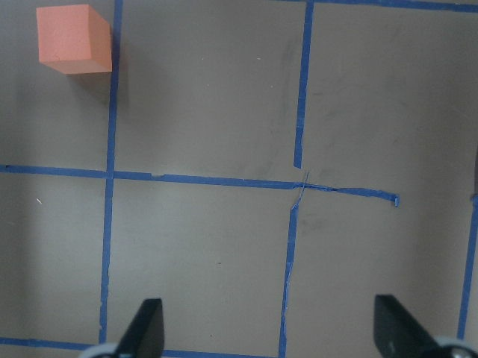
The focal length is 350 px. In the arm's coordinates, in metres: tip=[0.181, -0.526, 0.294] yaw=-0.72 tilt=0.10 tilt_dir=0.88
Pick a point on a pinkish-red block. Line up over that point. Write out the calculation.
Pinkish-red block: pixel (73, 33)
Spot straight below the gripper: (253, 223)
Gap right in the picture ≈ -0.195 m
Gap up in the picture ≈ 0.225 m
Picture right, in the arm's axes = (cos(yaw), sin(yaw)) = (cos(-0.72), sin(-0.72)) = (0.752, -0.659)
Picture up, in the arm's axes = (-sin(yaw), cos(yaw)) = (0.659, 0.752)
Move = gap right × picture right + gap up × picture up = -0.195 × (0.752, -0.659) + 0.225 × (0.659, 0.752) = (0.002, 0.298) m
New position = tip + move = (0.181, -0.526) + (0.002, 0.298) = (0.183, -0.228) m
Length of the move = √(0.002² + 0.298²) = 0.298 m
Lined up already (within 0.02 m)? 0.298 ≥ 0.02, so no
